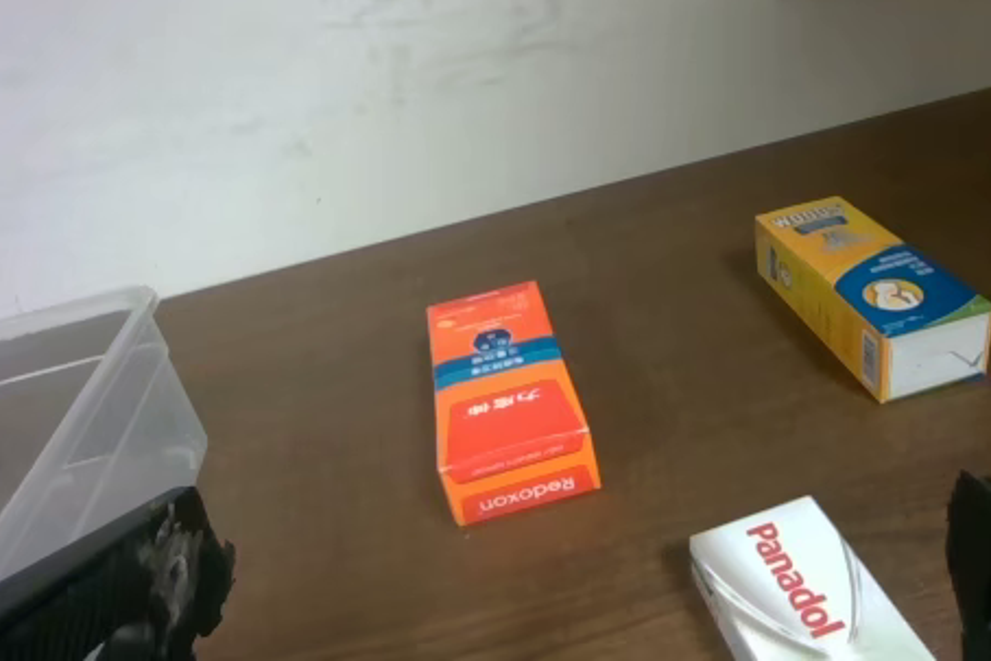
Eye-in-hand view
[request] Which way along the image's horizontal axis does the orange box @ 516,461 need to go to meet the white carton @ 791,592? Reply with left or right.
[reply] Right
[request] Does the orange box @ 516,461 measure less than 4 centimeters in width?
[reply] No
